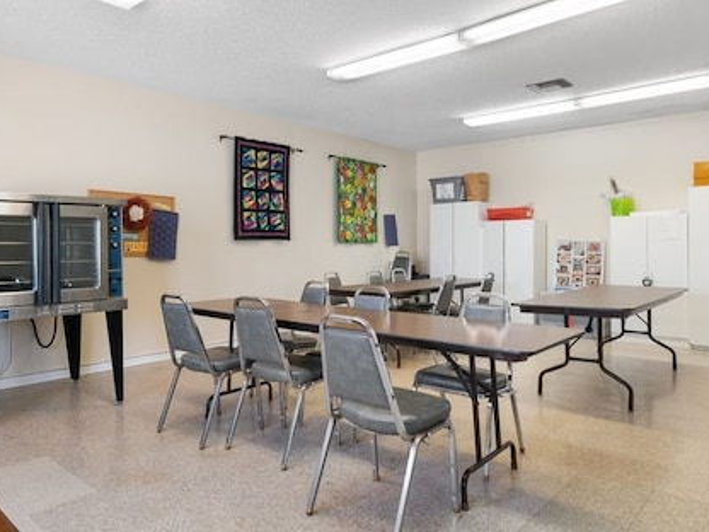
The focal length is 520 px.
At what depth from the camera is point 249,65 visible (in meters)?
4.59

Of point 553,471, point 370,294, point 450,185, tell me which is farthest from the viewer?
point 450,185

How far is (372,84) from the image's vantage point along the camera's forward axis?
534 centimetres

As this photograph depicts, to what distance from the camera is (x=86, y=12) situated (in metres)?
3.39

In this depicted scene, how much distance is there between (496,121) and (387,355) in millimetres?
3354

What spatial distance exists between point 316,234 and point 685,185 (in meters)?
4.67

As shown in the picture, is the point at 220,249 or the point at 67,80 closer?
the point at 67,80

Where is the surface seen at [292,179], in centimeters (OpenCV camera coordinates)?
(-86, -116, 684)

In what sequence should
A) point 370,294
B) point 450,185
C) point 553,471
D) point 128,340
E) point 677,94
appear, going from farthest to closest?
point 450,185
point 677,94
point 128,340
point 370,294
point 553,471

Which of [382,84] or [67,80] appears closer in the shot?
[67,80]

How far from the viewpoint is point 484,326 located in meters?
3.09

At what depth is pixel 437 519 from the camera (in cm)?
248

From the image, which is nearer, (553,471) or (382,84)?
(553,471)

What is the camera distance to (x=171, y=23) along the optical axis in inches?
142

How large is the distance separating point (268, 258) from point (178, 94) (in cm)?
225

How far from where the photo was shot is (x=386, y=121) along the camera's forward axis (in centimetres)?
698

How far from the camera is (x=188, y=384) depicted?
4.62m

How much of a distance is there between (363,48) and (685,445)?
3616mm

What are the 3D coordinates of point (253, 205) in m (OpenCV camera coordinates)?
(-1.26, -0.75, 6.23)

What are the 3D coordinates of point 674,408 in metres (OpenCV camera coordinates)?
(2.38, 1.07, 4.32)

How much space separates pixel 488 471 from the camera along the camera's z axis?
9.71ft

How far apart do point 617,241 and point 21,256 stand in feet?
22.3

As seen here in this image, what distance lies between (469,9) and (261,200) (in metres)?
3.46
